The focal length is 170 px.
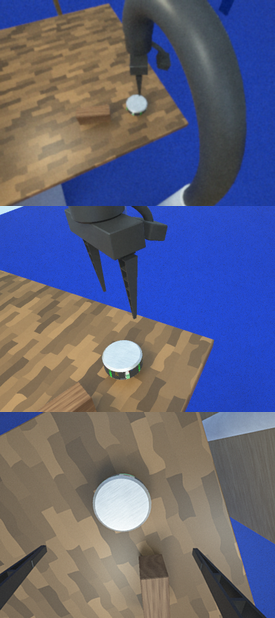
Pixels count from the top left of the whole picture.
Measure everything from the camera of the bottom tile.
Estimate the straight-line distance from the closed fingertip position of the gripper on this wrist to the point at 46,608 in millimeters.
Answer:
330

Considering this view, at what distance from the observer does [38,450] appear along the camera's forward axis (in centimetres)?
25.2

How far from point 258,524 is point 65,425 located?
1.019 meters

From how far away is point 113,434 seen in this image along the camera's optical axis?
248 millimetres

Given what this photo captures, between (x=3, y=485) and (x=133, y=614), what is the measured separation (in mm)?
335

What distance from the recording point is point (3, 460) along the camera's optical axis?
0.835 feet

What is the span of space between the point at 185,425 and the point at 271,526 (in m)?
0.810

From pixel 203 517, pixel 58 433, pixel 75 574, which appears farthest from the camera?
pixel 75 574

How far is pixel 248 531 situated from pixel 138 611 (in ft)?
4.245

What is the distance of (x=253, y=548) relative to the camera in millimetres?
1374

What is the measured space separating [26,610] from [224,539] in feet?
1.345

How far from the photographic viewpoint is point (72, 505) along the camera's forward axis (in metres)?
0.279

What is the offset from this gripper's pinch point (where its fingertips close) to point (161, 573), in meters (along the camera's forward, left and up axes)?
(0.146, -0.049, -0.065)

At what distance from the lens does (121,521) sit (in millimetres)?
254

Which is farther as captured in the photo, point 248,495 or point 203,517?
point 248,495

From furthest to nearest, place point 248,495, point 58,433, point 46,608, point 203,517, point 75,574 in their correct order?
point 248,495, point 46,608, point 75,574, point 203,517, point 58,433

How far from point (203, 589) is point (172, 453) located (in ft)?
0.876

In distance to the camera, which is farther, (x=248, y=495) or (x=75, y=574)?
(x=248, y=495)

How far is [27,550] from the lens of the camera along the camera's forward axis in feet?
0.995

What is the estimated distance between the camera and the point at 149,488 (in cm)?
27.5

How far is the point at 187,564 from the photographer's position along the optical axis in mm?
323

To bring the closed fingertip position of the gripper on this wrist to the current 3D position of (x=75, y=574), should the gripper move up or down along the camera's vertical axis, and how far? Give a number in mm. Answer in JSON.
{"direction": "down", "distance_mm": 88}

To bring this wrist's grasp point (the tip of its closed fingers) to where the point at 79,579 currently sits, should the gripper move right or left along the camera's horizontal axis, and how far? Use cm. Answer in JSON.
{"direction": "left", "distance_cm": 9.9}

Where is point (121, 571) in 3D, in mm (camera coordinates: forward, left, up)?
(323, 31, -107)

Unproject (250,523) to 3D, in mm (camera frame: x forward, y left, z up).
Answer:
(991, -649, -48)

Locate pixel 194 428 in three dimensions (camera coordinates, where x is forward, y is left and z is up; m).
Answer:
(0.249, -0.083, 0.125)
